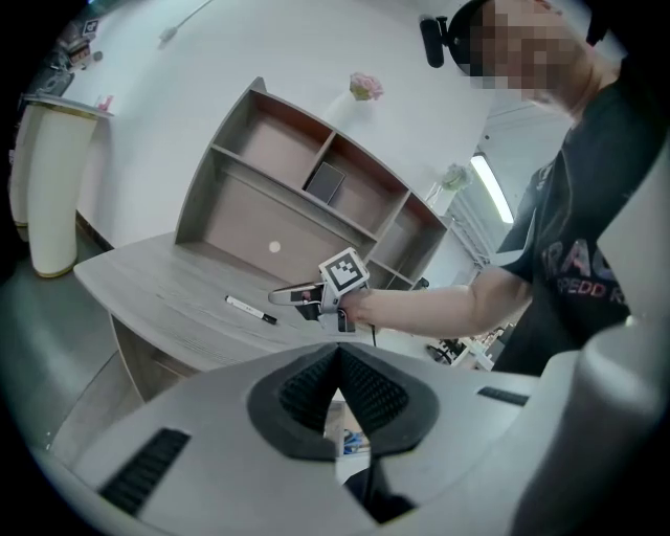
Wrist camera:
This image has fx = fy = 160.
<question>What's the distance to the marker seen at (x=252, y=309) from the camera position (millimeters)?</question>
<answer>Maybe 351 millimeters.</answer>
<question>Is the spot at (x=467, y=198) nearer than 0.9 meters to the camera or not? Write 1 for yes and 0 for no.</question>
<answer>0</answer>
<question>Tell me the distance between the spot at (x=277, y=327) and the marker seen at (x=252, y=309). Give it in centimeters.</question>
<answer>About 7.5 centimeters apart.</answer>
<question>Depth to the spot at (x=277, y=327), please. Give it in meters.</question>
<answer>0.365 meters or so.</answer>
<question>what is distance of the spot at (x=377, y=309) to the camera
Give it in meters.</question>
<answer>Approximately 0.276 meters.</answer>
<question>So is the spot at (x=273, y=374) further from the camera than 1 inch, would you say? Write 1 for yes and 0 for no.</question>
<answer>1</answer>
